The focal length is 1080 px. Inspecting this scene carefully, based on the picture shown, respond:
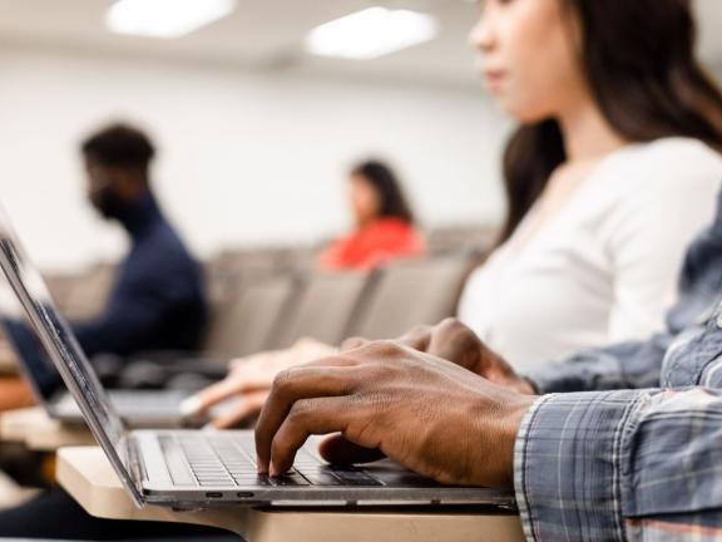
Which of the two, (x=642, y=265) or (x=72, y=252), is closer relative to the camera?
(x=642, y=265)

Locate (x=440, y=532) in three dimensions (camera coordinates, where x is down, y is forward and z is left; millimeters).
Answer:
(136, 566, -42)

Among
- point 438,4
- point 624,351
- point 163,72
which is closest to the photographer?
point 624,351

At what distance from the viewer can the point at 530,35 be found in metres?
1.32

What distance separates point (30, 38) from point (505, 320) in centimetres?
804

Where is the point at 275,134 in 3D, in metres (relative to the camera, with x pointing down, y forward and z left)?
(-1.25, 9.94, 0.79)

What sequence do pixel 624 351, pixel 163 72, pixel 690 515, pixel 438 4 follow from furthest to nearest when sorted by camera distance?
pixel 163 72
pixel 438 4
pixel 624 351
pixel 690 515

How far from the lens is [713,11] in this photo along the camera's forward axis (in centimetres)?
803

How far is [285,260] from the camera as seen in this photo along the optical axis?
18.8 ft

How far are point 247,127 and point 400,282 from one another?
7842 mm

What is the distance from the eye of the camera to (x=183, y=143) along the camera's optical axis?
9.42 meters

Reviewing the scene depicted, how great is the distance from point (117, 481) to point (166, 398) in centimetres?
97

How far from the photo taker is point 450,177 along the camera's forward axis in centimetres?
1124

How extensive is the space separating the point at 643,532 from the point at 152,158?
2511mm

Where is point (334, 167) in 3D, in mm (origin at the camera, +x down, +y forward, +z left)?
(-988, 10359, 257)

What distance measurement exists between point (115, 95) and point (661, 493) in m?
8.98

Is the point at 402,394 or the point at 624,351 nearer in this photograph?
the point at 402,394

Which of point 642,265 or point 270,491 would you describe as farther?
point 642,265

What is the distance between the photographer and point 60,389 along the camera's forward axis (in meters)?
1.69

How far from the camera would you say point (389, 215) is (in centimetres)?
513

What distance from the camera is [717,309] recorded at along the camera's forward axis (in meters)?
0.79

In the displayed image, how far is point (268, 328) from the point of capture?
246cm

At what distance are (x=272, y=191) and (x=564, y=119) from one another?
28.5 ft
